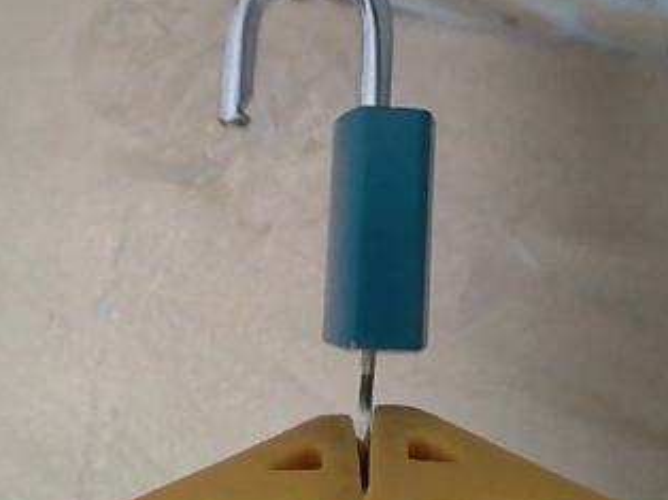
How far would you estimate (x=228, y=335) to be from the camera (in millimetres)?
162

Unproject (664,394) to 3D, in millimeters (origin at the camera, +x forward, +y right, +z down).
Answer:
(113, 44, 19)

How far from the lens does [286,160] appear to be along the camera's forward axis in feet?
0.52

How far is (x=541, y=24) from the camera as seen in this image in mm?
114

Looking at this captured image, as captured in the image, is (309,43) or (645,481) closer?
(645,481)

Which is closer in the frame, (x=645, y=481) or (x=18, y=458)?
(x=645, y=481)

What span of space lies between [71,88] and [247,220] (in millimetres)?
69

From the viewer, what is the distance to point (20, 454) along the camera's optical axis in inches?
7.73

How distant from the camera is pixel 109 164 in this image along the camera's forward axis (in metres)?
0.19

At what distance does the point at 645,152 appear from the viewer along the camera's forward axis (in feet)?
0.38

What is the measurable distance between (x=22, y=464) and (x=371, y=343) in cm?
13.9

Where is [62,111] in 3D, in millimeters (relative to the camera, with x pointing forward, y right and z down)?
(201, -65, -33)

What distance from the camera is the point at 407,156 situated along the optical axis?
83mm

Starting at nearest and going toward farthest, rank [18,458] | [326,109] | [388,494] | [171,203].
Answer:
[388,494], [326,109], [171,203], [18,458]

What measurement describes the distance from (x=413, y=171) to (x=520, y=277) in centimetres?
5.0

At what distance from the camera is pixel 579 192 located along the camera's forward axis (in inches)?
4.81

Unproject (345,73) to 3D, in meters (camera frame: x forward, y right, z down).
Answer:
(0.150, 0.002, -0.032)

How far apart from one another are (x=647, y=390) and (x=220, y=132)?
9.5cm

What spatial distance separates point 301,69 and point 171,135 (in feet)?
0.12

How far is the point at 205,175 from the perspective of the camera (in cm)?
17.0

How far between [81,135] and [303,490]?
0.14 metres

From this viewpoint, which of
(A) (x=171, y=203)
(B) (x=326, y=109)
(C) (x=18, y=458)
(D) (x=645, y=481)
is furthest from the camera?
(C) (x=18, y=458)

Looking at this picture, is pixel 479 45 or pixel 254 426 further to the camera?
pixel 254 426
